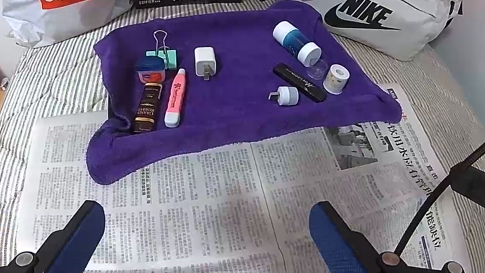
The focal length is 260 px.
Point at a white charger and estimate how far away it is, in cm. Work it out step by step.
Location: (204, 62)
Edges: (204, 46), (206, 80)
Span in the image = sqrt((206 - 204)^2 + (80 - 46)^2) = 34 px
Actual span: about 4.6 cm
Depth = focal length * actual span / span in the image = 260 * 4.6 / 34 = 35.2 cm
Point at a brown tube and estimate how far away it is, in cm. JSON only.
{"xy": [146, 107], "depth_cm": 30.2}
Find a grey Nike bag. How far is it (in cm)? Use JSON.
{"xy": [365, 0], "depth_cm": 34.5}
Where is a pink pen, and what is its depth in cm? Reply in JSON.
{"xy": [175, 99], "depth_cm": 30.7}
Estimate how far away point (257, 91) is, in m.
0.330
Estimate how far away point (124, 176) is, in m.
0.267
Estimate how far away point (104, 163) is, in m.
0.250
